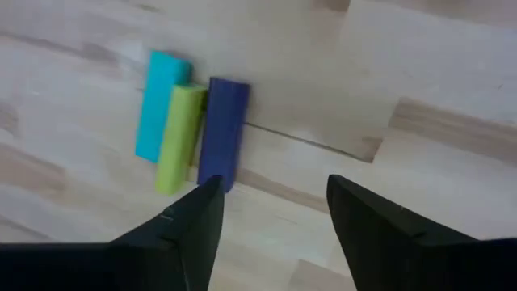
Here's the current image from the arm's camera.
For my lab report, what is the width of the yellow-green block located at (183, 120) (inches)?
0.9
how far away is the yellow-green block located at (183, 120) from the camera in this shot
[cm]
16.5
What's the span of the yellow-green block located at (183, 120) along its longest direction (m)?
0.075
